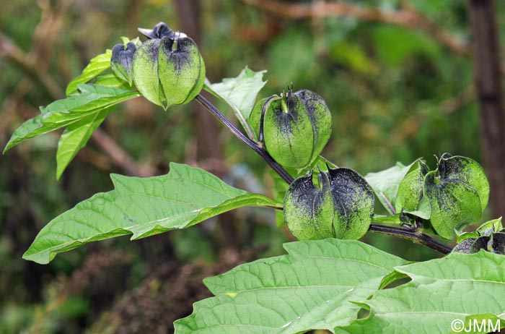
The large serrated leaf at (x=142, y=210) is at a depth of 29.8 cm.
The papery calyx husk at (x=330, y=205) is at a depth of 28.9 cm.
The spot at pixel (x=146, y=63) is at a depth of 30.3 cm.
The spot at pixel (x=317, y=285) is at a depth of 28.0 cm.
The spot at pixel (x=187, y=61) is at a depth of 30.6 cm.
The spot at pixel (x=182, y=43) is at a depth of 30.5 cm.
